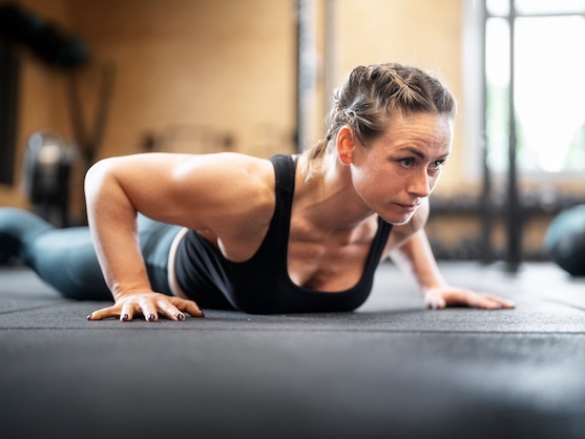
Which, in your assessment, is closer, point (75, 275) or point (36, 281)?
point (75, 275)

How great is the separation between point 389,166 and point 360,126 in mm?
105

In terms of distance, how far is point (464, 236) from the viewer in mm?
6588

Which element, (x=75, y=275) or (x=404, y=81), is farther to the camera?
(x=75, y=275)

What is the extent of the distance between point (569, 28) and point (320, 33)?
2.51 metres

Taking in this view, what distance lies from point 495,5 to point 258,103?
2591 mm

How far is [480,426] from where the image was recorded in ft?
2.86

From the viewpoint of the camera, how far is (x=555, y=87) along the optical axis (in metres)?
6.80

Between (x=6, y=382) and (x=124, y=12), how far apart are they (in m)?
7.23

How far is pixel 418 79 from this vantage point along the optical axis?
55.2 inches

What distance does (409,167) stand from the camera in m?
1.36

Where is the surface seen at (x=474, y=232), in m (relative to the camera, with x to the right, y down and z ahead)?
(1.79, 0.13, 6.79)

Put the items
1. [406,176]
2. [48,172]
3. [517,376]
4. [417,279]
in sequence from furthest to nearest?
1. [48,172]
2. [417,279]
3. [406,176]
4. [517,376]

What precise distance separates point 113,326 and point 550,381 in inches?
28.5

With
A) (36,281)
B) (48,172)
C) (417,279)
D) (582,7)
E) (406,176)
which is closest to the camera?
(406,176)

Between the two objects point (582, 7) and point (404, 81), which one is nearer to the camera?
point (404, 81)

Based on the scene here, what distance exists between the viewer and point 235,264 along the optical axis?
1.56 meters

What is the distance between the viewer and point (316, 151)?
158 centimetres

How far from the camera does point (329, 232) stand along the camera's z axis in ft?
5.38

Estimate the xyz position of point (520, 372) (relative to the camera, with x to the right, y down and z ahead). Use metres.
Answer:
(0.31, 0.21, 0.94)

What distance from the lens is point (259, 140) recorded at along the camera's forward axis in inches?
289

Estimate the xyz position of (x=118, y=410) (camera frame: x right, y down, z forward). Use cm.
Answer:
(-21, 23, 86)

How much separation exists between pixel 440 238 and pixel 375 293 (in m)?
4.48
